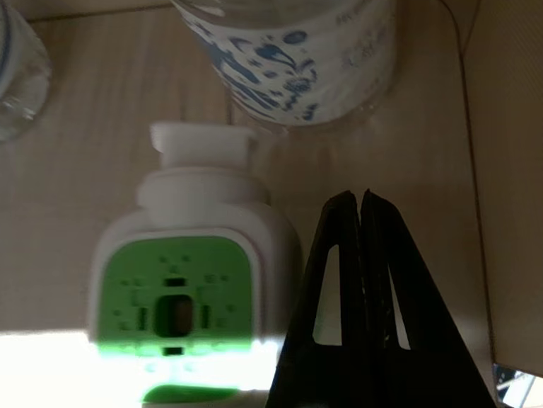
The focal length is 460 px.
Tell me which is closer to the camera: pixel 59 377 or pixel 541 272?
pixel 541 272

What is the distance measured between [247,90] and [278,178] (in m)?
0.045

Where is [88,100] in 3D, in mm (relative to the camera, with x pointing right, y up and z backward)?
(-84, 47, -219)

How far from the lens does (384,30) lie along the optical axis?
0.140 meters

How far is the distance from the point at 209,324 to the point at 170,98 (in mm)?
138

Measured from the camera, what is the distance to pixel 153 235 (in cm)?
10.4

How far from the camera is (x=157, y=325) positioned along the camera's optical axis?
98mm

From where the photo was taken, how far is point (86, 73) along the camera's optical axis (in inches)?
8.75

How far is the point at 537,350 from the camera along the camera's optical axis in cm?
11.8

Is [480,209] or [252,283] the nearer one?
[252,283]

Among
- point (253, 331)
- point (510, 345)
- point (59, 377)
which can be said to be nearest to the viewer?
point (253, 331)

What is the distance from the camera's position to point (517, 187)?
12.8cm

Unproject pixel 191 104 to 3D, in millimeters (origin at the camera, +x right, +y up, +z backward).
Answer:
(-35, 44, -208)

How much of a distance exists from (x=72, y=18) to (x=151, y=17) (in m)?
0.041

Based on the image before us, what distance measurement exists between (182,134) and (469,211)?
0.112 meters

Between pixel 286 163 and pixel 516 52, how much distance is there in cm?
9.4

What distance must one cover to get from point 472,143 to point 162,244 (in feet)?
0.423

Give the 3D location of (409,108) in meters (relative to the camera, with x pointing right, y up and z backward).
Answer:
(0.057, 0.039, -0.183)

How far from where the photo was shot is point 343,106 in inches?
6.34

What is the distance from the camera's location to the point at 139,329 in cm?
9.9

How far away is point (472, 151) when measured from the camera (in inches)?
6.82

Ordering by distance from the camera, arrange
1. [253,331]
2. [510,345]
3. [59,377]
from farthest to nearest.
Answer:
[59,377]
[510,345]
[253,331]

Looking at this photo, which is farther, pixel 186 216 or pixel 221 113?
pixel 221 113
